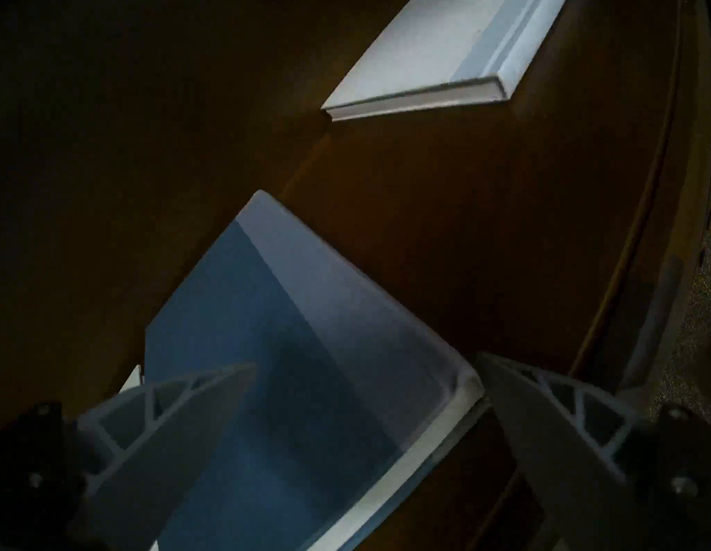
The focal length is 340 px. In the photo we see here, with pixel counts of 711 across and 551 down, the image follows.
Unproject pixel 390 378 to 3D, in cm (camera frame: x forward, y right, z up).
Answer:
(11.1, 1.2, -3.5)

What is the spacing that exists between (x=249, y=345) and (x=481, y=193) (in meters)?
0.14

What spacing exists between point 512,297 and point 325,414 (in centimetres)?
8.6

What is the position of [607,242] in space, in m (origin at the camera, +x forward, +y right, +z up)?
(0.120, 0.098, 0.013)

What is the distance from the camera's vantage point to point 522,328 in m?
0.12

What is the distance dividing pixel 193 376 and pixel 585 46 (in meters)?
0.27

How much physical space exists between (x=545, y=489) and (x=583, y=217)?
0.11 metres

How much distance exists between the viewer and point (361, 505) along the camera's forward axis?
3.96 inches

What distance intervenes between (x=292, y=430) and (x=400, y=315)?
0.196ft

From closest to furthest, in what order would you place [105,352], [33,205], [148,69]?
[33,205], [148,69], [105,352]

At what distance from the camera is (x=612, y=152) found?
0.14 m

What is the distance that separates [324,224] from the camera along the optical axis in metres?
0.25

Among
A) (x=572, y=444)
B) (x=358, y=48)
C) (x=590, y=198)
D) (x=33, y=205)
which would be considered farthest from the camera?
(x=358, y=48)

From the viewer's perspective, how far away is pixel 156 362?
0.768ft

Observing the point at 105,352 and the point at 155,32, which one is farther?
the point at 105,352

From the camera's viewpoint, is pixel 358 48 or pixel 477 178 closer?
pixel 477 178

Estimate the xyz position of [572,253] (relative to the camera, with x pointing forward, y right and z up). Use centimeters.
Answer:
(12.7, 8.7, 0.9)

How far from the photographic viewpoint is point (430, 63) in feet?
0.77

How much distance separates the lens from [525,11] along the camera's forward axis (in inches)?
7.75

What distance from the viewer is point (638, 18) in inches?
6.24

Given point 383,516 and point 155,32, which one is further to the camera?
point 155,32

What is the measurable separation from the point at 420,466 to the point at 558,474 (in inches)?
2.29

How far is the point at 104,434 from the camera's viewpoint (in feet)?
0.20
